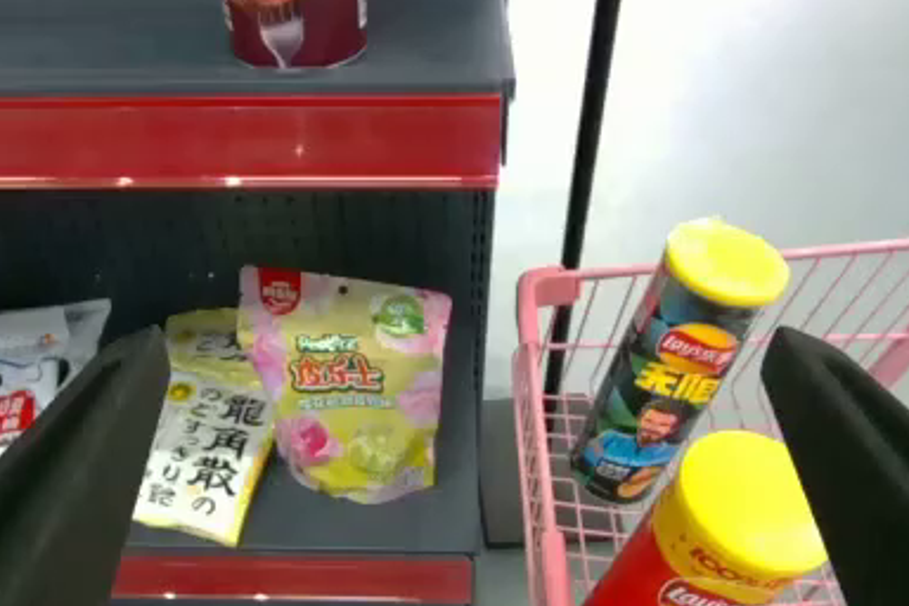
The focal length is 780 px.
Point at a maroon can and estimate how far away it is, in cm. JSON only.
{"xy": [297, 10], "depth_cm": 32.3}
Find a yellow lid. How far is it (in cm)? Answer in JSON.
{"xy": [727, 263], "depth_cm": 44.4}
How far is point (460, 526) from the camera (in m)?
0.677
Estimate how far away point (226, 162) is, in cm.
35.2
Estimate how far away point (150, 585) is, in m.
0.683
